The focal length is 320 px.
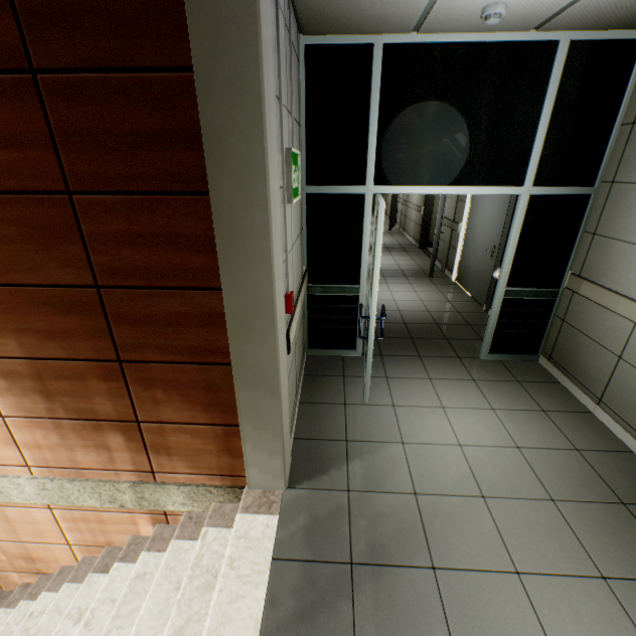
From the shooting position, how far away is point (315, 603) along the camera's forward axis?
1.81m

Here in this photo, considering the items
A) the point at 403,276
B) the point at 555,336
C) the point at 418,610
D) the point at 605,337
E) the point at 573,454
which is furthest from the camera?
the point at 403,276

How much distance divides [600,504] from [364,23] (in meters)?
4.12

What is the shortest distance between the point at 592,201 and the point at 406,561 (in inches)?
148

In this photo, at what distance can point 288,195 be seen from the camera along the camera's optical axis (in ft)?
7.61

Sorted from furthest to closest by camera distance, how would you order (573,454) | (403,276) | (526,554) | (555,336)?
(403,276) > (555,336) > (573,454) > (526,554)

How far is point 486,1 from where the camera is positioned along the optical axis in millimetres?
2281

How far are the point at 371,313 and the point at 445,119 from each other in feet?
6.60

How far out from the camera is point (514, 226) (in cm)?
345

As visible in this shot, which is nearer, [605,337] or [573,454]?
[573,454]

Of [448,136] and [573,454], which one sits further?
[448,136]

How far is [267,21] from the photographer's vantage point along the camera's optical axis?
1416 millimetres

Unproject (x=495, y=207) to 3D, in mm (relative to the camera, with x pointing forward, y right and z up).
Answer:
(5309, 2918, 1811)

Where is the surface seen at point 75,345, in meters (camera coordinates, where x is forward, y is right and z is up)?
(2.02, -1.52, -0.17)

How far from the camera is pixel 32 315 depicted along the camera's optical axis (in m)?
1.95

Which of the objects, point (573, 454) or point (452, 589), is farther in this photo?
point (573, 454)

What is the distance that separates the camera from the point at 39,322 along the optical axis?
6.44 feet

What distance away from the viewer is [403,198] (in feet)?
41.2

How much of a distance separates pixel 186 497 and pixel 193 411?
87 centimetres

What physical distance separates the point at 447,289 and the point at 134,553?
6.26m

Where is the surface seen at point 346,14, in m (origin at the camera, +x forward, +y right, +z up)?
(2.47, 0.22, 2.32)

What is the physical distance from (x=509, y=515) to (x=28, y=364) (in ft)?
11.2

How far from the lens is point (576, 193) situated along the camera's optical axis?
329cm
